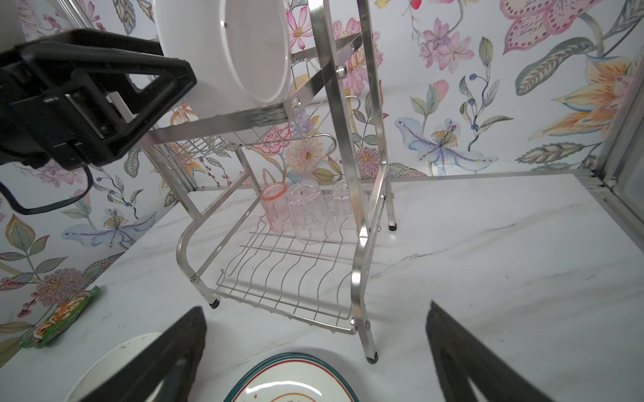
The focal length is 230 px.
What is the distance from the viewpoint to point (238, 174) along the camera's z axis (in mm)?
832

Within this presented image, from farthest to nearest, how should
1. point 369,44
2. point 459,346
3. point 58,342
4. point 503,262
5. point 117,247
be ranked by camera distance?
point 117,247
point 58,342
point 503,262
point 369,44
point 459,346

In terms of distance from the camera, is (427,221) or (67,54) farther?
(427,221)

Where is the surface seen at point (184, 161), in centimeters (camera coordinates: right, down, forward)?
(-49.9, -10.3, 87.6)

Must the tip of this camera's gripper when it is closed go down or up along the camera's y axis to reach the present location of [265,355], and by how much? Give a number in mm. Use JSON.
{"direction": "down", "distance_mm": 189}

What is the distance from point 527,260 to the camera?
0.34 meters

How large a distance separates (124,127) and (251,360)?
0.35 metres

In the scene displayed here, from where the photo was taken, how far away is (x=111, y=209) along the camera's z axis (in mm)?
714

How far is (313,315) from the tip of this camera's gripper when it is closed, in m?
0.31

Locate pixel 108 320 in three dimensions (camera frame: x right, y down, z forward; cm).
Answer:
(-45.0, 26.9, 49.6)

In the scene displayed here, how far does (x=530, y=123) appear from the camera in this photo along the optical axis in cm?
46.7

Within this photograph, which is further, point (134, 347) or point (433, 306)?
point (134, 347)

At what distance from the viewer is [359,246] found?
10.40 inches

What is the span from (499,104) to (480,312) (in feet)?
1.29

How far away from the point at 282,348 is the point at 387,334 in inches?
6.26

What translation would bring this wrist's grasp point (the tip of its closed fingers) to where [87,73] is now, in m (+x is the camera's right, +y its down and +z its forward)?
(-0.136, -0.117, 0.042)

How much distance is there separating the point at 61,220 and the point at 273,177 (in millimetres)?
585

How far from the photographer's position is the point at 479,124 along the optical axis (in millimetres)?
501

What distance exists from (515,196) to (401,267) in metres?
0.27

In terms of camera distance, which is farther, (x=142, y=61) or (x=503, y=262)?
(x=503, y=262)

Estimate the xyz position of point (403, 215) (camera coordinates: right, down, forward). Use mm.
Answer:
(194, 51, 488)

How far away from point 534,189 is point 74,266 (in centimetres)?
114.1

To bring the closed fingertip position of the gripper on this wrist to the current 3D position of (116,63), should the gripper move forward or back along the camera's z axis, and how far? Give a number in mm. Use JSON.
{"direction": "forward", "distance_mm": 48}

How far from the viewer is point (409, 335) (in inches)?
12.34

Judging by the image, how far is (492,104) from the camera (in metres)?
0.47

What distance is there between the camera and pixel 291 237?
1.750 ft

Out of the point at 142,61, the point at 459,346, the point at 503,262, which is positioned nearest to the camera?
the point at 459,346
